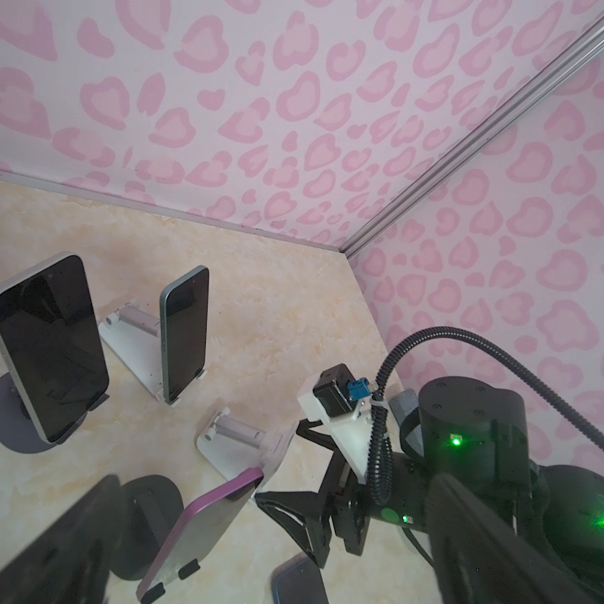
How far apart sideways are the gripper tips and the white stand located at (238,447), and in what direction?
left 4.9 centimetres
How far should the end effector advance along its axis to be level with the white stand located at (238,447)?
24.7 centimetres
If the end effector travels 9 centimetres straight along where it's pointed, does it stop short of the phone located at (37,309)? Reply YES or NO.
YES
The gripper needs to line up with the phone located at (37,309); what side-to-side move does that take?
left 16.4 centimetres
